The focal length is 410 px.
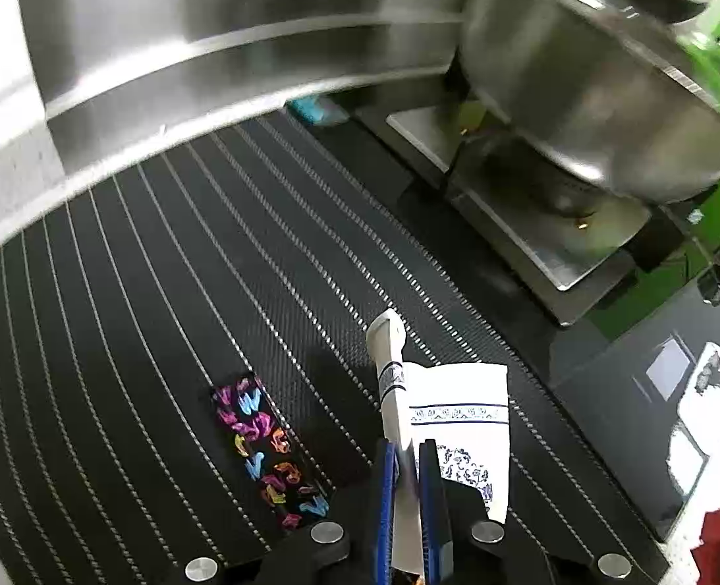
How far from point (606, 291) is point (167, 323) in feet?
0.895

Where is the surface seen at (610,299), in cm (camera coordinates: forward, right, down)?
(24.5, 17.3, 0.0)

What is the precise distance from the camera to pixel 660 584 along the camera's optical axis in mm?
145

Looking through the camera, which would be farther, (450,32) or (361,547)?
(450,32)

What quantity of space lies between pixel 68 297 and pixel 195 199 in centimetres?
10.1

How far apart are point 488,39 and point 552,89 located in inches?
1.99

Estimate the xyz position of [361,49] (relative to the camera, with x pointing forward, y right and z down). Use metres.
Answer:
(0.333, -0.005, -0.230)

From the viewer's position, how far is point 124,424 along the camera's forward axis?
164 millimetres

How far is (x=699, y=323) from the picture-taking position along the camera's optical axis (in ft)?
0.836

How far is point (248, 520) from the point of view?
0.495 feet

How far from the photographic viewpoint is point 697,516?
0.560 feet

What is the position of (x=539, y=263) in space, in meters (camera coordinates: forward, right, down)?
(0.242, 0.114, -0.021)

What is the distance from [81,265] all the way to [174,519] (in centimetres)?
16.0

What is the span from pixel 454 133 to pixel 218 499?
29.8cm

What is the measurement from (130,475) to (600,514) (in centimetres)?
24.4

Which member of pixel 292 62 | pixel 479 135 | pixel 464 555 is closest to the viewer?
pixel 464 555

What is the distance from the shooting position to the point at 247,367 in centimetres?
18.9

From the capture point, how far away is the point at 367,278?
0.226m

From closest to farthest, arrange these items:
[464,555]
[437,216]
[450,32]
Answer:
[464,555], [437,216], [450,32]

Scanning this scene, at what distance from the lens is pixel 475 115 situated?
0.326 meters

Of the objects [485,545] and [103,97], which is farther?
[103,97]

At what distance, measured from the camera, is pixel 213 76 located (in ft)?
0.896
